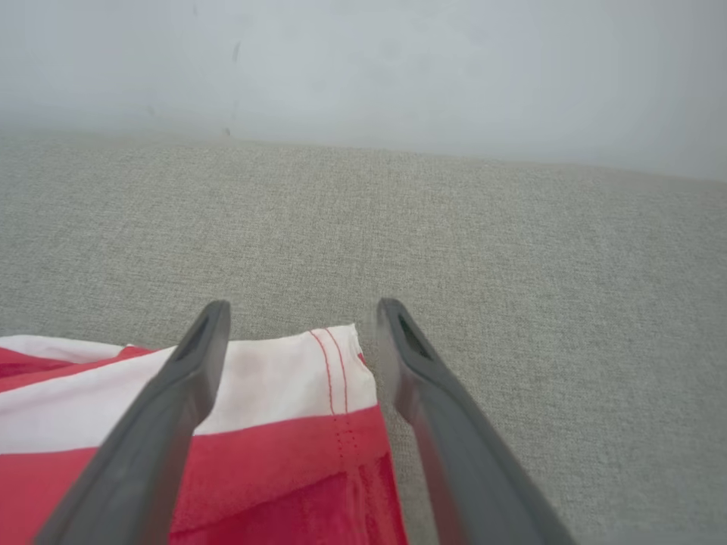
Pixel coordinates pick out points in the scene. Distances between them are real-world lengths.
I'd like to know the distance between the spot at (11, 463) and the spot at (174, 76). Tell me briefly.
Roughly 0.383 m.

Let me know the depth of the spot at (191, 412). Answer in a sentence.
It's about 0.073 m away.

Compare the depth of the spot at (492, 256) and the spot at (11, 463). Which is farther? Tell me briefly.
Looks like the spot at (492, 256).

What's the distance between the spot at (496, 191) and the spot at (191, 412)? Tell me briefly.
~0.235 m

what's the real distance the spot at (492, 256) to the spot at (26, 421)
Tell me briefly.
roughly 0.228 m

